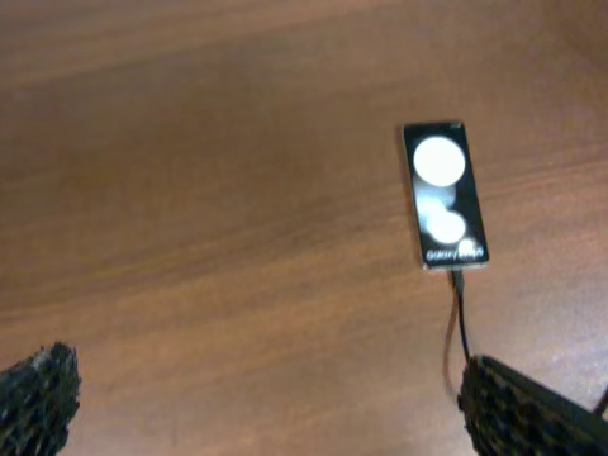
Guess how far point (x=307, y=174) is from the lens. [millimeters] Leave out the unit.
460
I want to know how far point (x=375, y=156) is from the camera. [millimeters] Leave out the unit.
470
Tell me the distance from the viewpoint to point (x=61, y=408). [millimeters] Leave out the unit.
85
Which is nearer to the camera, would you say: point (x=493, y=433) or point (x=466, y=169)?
point (x=493, y=433)
